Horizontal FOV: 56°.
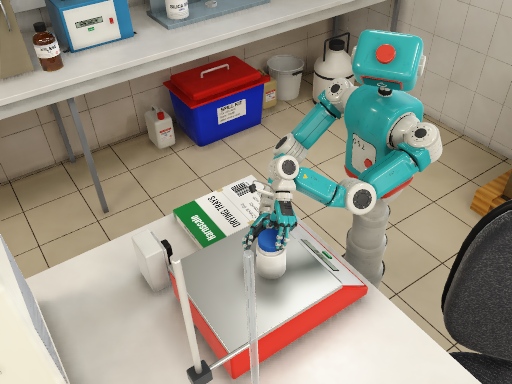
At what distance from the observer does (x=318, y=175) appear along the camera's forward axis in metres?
1.133

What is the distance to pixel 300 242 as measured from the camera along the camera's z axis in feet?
4.237

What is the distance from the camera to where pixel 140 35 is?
8.367ft

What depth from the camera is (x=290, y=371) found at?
1.116 m

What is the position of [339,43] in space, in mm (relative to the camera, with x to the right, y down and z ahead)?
(584, -1039, 3349)

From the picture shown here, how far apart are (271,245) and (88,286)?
563 mm

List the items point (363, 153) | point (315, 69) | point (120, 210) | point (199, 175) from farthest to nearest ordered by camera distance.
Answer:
point (315, 69) > point (199, 175) > point (120, 210) > point (363, 153)

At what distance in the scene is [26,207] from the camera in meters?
2.827

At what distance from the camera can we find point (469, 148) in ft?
10.322

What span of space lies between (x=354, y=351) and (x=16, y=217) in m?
2.298

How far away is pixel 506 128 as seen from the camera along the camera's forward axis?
9.779ft

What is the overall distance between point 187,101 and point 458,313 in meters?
2.185

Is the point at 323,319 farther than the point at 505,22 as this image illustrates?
No

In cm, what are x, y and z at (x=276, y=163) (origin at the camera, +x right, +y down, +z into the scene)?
(4.7, -6.5, 109.5)

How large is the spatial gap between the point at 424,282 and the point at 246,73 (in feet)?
5.668

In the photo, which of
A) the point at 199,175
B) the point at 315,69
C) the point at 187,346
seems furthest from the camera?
the point at 315,69

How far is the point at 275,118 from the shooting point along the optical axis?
349.0 cm

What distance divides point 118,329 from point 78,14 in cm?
170.8

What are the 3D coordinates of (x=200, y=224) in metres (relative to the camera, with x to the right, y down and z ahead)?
(-0.168, 0.098, 1.451)

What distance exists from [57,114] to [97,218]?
27.97 inches

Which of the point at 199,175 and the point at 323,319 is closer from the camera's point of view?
the point at 323,319

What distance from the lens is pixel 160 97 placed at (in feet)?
10.936

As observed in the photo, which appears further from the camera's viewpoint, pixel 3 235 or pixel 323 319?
pixel 3 235
